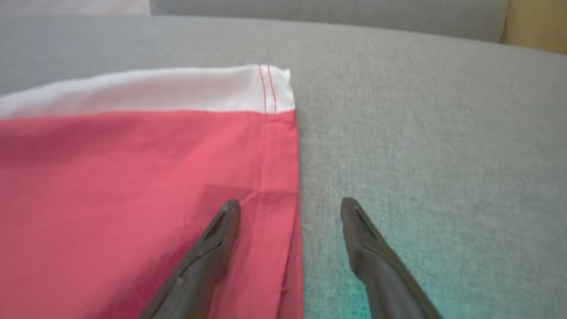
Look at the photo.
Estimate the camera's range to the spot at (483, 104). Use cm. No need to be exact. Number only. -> 15
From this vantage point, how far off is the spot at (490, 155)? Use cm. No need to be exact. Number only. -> 13
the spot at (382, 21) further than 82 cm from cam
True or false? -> False
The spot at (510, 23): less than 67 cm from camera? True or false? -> True
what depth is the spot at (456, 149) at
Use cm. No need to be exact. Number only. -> 13
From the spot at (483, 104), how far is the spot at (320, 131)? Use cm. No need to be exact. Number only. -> 11
